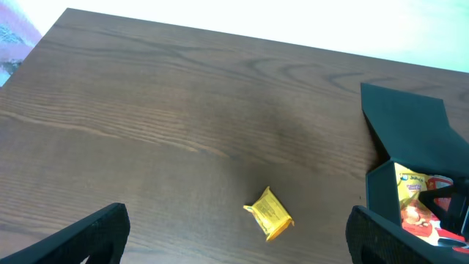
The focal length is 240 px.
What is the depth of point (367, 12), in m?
0.545
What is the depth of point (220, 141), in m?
0.481
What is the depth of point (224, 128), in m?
0.496
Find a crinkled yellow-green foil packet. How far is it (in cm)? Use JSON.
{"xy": [272, 217], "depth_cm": 39.1}
